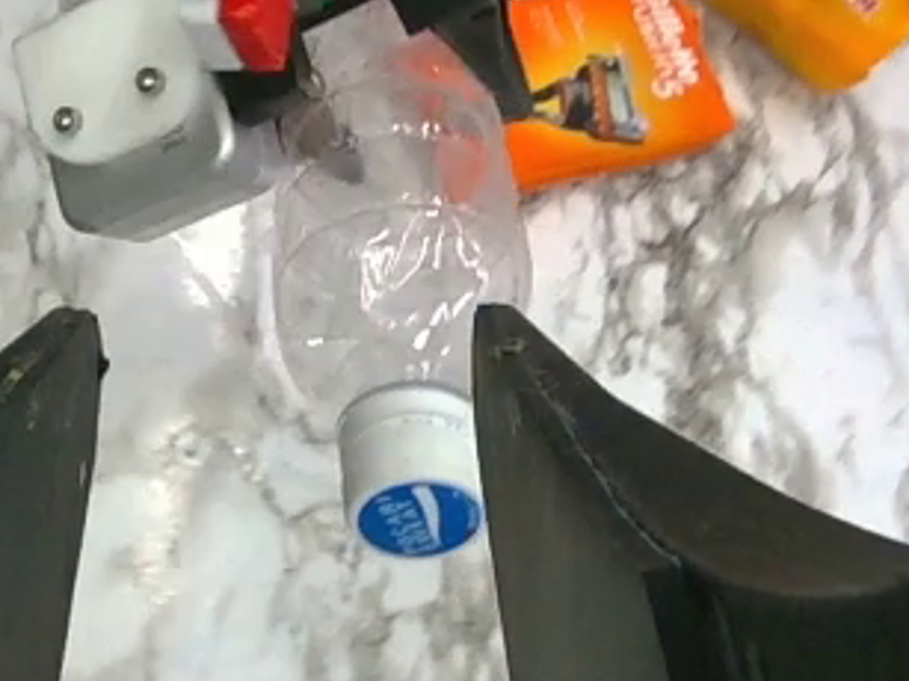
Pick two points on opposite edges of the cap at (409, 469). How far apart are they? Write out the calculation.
Real size ≈ 3.4 cm
Opposite edges: (401, 386), (418, 554)
Size in the image = √((418 - 401)² + (554 - 386)²) = 169 px
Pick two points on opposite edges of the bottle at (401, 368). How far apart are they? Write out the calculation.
Real size ≈ 11.8 cm
Opposite edges: (401, 48), (401, 555)
Size in the image = 555 - 48 = 507 px
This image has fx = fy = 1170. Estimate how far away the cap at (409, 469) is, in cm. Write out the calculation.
Depth = focal length × real size / size in the image = 1170 × 3.4 / 169 = 23.5 cm
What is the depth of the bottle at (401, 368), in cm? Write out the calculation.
Depth = focal length × real size / size in the image = 1170 × 11.8 / 507 = 27.2 cm
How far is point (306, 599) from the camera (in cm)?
48.1
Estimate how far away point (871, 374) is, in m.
0.610
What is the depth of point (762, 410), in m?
0.582
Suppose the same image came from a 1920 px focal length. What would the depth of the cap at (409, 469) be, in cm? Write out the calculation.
Depth = focal length × real size / size in the image = 1920 × 3.4 / 169 = 38.6 cm
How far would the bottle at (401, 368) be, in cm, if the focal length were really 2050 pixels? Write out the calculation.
Depth = focal length × real size / size in the image = 2050 × 11.8 / 507 = 47.7 cm
